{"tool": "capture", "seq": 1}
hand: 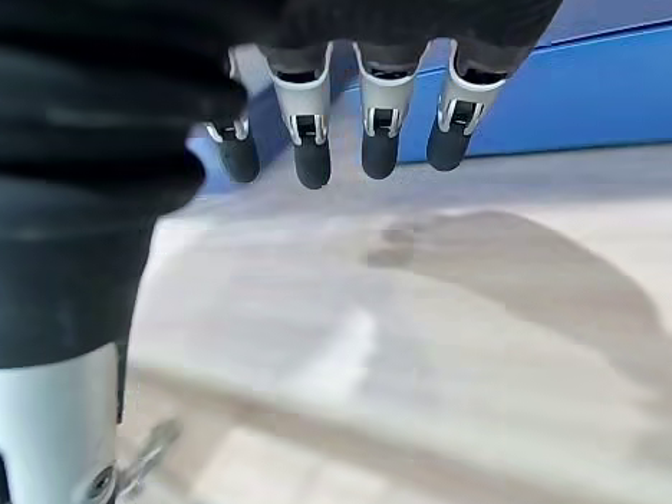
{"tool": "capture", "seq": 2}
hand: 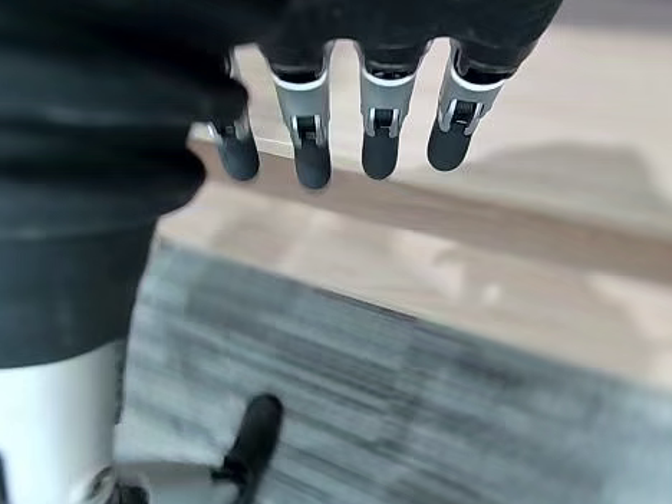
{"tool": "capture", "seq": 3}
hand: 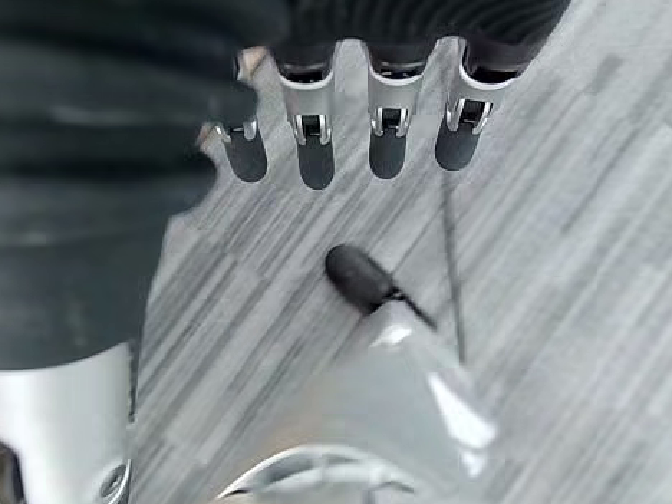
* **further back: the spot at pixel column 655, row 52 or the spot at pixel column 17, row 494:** The spot at pixel column 655, row 52.
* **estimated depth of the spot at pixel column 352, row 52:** 0.673 metres.
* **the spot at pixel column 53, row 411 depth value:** 0.058 metres.
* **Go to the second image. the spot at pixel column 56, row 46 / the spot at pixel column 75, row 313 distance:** 0.073 metres.
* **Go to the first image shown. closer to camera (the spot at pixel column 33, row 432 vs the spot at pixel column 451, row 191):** The spot at pixel column 33, row 432.
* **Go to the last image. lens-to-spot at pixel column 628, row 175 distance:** 0.665 metres.
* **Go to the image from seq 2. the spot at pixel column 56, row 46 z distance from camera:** 0.063 metres.
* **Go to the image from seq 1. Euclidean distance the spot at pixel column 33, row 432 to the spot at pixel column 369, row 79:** 0.124 metres.
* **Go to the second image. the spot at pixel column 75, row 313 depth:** 0.113 metres.
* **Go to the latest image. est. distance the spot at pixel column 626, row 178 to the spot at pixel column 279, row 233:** 0.488 metres.
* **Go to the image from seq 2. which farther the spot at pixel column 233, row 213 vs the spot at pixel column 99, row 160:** The spot at pixel column 233, row 213.
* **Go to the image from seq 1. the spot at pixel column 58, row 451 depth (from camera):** 0.078 metres.
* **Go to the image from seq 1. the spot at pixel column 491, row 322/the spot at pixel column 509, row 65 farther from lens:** The spot at pixel column 491, row 322.
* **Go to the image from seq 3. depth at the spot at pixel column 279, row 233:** 0.652 metres.
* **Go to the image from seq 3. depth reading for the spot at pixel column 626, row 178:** 0.664 metres.
